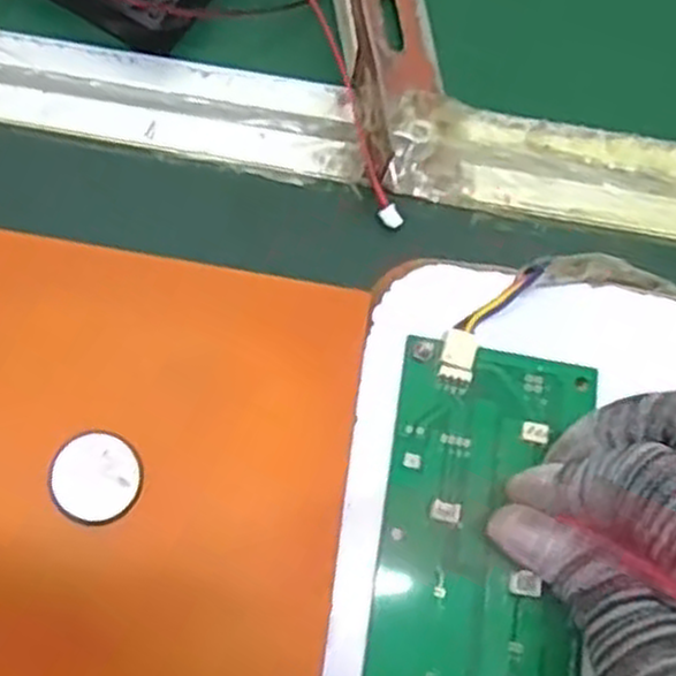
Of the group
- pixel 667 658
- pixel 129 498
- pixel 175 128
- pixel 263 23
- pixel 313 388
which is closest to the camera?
pixel 667 658

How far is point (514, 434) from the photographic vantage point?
11.99 inches

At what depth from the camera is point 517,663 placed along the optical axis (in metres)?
0.284

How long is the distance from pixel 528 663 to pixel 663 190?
190mm

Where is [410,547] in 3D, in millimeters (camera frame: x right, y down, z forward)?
(22, 67, 292)

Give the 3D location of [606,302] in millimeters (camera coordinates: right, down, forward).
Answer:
(93, -13, 326)

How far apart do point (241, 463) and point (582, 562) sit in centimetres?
10.7

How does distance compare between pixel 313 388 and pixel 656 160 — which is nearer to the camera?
pixel 313 388

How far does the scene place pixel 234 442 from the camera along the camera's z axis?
0.292 m

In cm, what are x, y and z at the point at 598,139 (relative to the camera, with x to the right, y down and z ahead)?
(10.2, -8.0, 36.6)

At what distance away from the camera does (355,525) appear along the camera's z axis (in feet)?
0.953

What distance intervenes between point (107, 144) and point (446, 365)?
0.154 metres

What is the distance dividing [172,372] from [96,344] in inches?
1.11

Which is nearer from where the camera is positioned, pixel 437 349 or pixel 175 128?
pixel 437 349

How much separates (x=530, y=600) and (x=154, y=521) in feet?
0.395

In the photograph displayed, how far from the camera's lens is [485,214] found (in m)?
0.349

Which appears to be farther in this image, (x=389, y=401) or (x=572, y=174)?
(x=572, y=174)

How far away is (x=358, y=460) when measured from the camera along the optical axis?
29.7cm

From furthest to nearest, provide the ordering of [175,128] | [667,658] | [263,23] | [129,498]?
[263,23]
[175,128]
[129,498]
[667,658]

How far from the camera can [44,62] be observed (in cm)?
34.5

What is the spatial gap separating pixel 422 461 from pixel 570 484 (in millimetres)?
50

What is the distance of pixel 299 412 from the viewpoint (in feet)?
0.982

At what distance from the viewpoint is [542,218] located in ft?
1.154
